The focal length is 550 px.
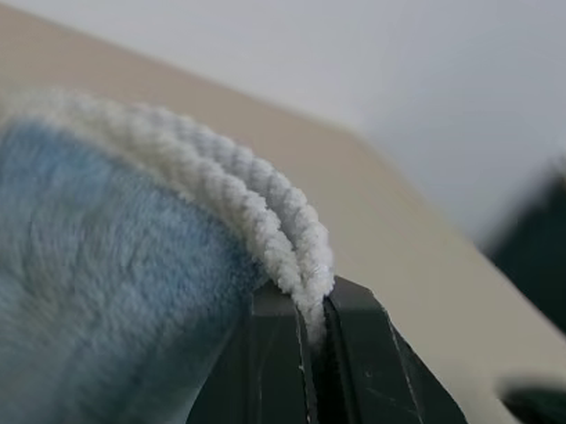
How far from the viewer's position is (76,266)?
105 mm

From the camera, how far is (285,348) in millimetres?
71

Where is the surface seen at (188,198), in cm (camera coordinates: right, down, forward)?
(-1.7, -0.2, 9.8)

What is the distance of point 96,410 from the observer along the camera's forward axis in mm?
102

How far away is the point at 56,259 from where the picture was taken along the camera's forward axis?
107 mm

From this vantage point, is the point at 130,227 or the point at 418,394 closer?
the point at 418,394

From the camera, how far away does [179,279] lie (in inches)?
3.84

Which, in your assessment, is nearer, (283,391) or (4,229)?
(283,391)

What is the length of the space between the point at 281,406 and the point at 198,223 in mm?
43

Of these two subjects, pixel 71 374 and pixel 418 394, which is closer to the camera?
pixel 418 394

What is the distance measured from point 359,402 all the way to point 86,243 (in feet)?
0.208

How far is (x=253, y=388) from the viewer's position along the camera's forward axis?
6.5 centimetres

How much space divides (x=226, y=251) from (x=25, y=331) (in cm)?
5.0

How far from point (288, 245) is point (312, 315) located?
0.013 m

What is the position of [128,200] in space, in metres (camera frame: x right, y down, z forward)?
(-0.029, -0.002, 0.102)

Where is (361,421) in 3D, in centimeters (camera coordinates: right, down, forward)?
(0.9, 2.4, 6.3)

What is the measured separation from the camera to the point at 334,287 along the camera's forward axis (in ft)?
0.279

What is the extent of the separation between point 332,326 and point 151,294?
0.038 meters

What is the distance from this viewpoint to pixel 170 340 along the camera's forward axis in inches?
3.82

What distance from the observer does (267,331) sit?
0.073m
